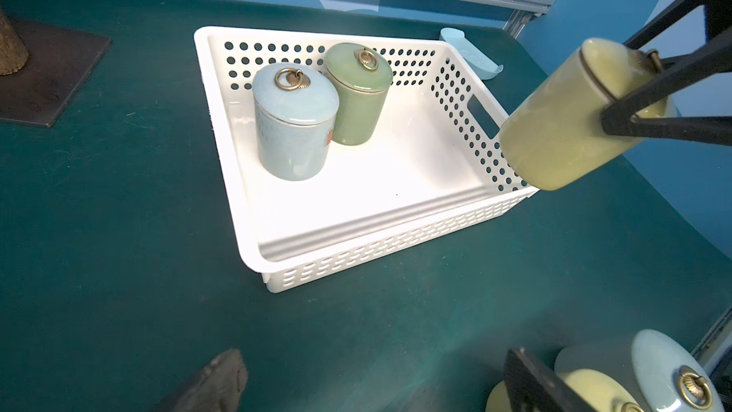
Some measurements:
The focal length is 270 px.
Compute the lateral displacement of the white perforated basket seen at (400, 189) from the center of the fingertips. Measure in centimetres. Tell me briefly.
3 cm right, approximately.
fingertips to the pale blue tea canister seen at (295, 96) under 30 cm?
yes
With respect to the gripper, is the green canister seen at (360, 76) located on the left or on the right? Answer in a sentence.
Pretty sure it's left.
How far is the green canister seen at (360, 76) displaced vertically from the end effector's aim, in the end effector frame in centimetres? Answer in a sentence.
It's 7 cm up.
